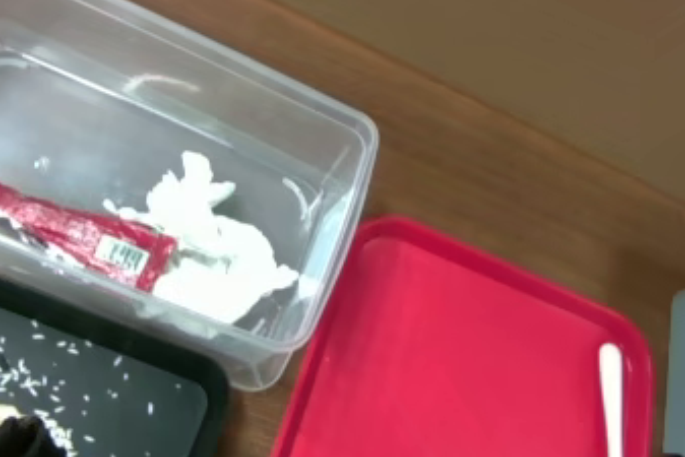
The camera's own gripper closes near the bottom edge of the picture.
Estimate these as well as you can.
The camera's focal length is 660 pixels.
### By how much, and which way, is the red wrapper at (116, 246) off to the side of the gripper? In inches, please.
Best guess: 7.0 inches left.

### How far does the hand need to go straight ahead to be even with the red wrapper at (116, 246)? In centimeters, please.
31.8 centimeters from the fingertips.

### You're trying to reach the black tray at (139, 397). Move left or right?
That's left.

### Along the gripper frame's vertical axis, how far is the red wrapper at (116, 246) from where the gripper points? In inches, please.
Go 5.5 inches down.

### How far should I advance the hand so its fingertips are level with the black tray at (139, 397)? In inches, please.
The black tray at (139, 397) is 10.7 inches ahead.

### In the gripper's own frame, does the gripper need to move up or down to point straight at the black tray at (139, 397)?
Shift down.

